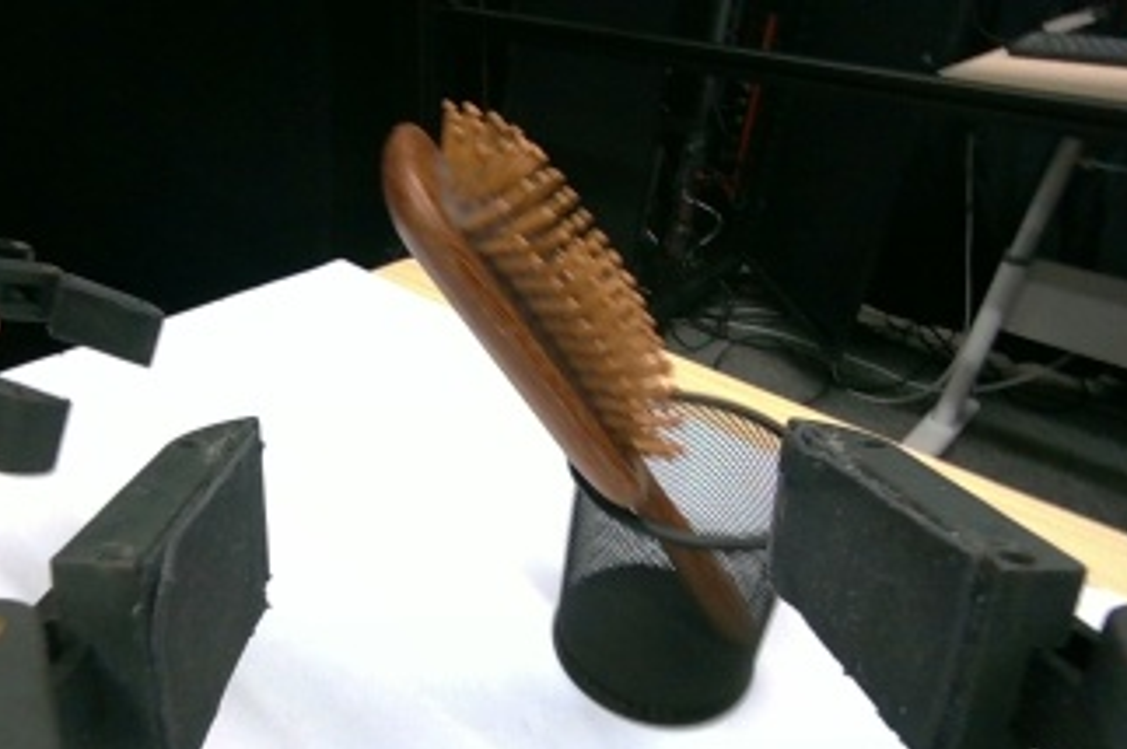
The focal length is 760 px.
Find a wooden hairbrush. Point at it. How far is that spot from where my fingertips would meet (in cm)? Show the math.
Where the fingertips would meet: pixel (513, 463), depth ≈ 11.2 cm
Wooden hairbrush: pixel (509, 246), depth ≈ 18.9 cm
Ahead = object depth - fingertip depth = 18.9 - 11.2 = 7.7 cm
Right of the fingertips ≈ 0.5 cm
Down from the fingertips ≈ -4.9 cm
Total distance = √(ahead² + right² + down²) = √(7.7² + 0.5² + (-4.9)²) = 9.1 cm
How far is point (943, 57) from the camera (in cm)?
131.9
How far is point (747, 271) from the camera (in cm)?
203.8
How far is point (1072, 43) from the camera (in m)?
1.138
